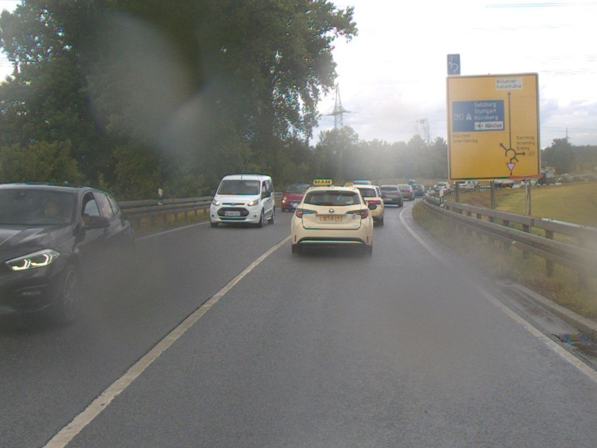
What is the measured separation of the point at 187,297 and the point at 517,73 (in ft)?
95.8

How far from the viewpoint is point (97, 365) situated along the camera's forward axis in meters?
7.41

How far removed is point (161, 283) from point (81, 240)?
144 inches

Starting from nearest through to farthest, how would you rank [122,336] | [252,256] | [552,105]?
1. [122,336]
2. [252,256]
3. [552,105]

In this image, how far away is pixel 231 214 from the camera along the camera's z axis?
3011 cm

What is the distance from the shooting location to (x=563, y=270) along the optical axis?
14061mm

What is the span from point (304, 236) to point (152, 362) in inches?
412

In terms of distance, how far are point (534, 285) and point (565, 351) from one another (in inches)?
209

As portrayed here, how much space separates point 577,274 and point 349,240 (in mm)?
5534

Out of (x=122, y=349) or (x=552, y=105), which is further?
(x=552, y=105)

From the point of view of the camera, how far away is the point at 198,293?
12.1m

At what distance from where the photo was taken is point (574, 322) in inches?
380

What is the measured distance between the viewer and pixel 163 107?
234 ft

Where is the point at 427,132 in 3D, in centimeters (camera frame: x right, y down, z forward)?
(577, -393, 3835)

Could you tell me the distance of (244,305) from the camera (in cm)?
1102

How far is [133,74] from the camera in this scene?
71.3 meters

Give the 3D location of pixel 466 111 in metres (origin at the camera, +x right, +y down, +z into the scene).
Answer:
(7.49, -4.76, 38.01)

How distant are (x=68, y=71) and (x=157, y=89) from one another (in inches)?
464

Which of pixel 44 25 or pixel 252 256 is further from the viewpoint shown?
pixel 44 25

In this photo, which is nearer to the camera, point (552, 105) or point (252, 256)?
point (252, 256)

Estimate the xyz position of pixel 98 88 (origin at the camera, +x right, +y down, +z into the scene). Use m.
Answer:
(-16.76, -10.89, 73.35)

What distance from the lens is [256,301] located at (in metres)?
11.3

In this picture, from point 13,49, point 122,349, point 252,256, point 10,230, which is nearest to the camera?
point 122,349
